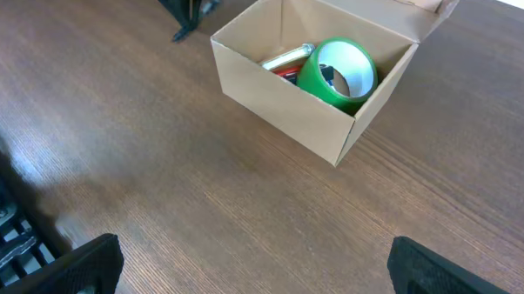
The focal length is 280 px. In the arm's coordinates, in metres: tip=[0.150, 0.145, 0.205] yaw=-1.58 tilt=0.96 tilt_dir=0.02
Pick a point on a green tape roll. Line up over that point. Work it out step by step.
Green tape roll: at (339, 53)
Spot straight below the gripper: (265, 289)
Offset right in the image ≈ 0.100 m
Offset up in the image ≈ 0.272 m
Image right, in the arm's axes = (cos(yaw), sin(yaw)) = (cos(-1.58), sin(-1.58)) = (-0.009, -1.000)
Image up, in the arm's axes = (-sin(yaw), cos(yaw)) = (1.000, -0.009)
Move = offset right * image right + offset up * image up = 0.100 * (-0.009, -1.000) + 0.272 * (1.000, -0.009) = (0.271, -0.102) m
Target = tip + move = (0.150, 0.145) + (0.271, -0.102) = (0.421, 0.043) m
Length of the move = sqrt(0.271^2 + (-0.102)^2) = 0.290 m
Already lined up (within 0.02 m)? 0.290 >= 0.02, so no
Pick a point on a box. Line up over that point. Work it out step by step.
Box: at (386, 20)
Spot straight below the gripper: (265, 289)
Offset right in the image ≈ 0.149 m
Offset up in the image ≈ 0.282 m
Image right, in the arm's axes = (cos(yaw), sin(yaw)) = (cos(-1.58), sin(-1.58)) = (-0.009, -1.000)
Image up, in the arm's axes = (-sin(yaw), cos(yaw)) = (1.000, -0.009)
Move = offset right * image right + offset up * image up = 0.149 * (-0.009, -1.000) + 0.282 * (1.000, -0.009) = (0.281, -0.152) m
Target = tip + move = (0.150, 0.145) + (0.281, -0.152) = (0.431, -0.007) m
Length of the move = sqrt(0.281^2 + (-0.152)^2) = 0.319 m
Already lined up (within 0.02 m)? 0.319 >= 0.02, so no
